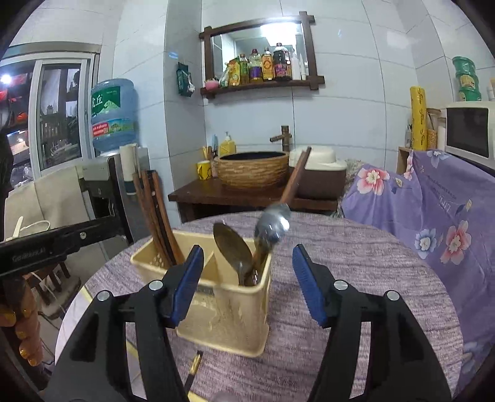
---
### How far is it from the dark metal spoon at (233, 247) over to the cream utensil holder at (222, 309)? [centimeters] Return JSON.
{"value_cm": 6.0}

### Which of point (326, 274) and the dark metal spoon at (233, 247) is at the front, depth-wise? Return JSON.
{"value": "point (326, 274)"}

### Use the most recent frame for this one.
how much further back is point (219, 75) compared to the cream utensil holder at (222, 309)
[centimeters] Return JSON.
{"value_cm": 92.4}

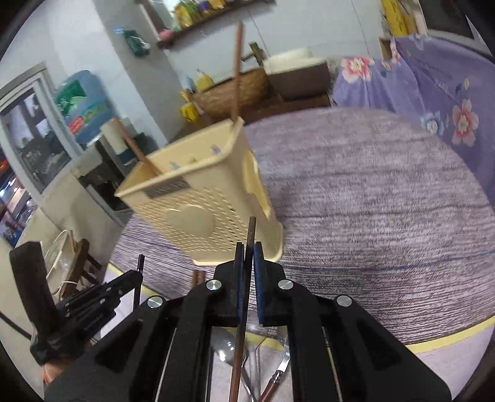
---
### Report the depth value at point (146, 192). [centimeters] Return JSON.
{"value_cm": 13.8}

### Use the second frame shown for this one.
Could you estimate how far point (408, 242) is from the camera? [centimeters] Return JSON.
{"value_cm": 15.3}

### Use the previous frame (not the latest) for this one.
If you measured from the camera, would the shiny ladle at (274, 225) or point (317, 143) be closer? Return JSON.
{"value": "shiny ladle at (274, 225)"}

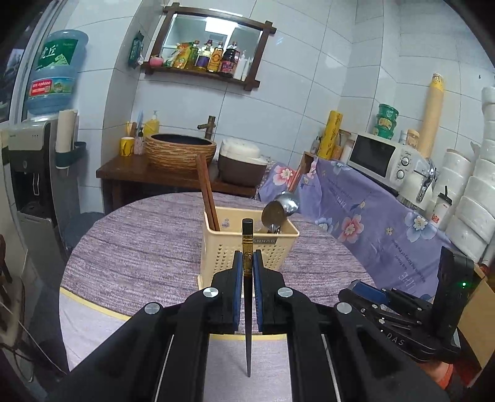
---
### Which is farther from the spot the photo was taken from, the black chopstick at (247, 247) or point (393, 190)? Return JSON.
{"value": "point (393, 190)"}

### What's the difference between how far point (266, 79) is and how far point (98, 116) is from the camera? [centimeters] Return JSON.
{"value_cm": 47.9}

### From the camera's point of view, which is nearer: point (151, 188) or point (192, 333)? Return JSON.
{"value": "point (192, 333)"}

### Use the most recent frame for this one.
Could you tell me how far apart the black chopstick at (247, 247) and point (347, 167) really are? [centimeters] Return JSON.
{"value_cm": 108.7}

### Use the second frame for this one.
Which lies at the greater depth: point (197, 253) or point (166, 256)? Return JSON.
{"value": "point (166, 256)"}

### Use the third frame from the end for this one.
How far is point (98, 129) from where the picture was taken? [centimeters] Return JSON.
{"value_cm": 68.2}

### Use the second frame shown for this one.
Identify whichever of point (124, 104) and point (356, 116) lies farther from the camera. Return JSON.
{"value": "point (124, 104)"}

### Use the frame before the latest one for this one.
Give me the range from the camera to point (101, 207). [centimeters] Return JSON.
{"value_cm": 92.0}

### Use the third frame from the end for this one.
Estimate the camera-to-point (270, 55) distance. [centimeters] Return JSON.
{"value_cm": 85.9}

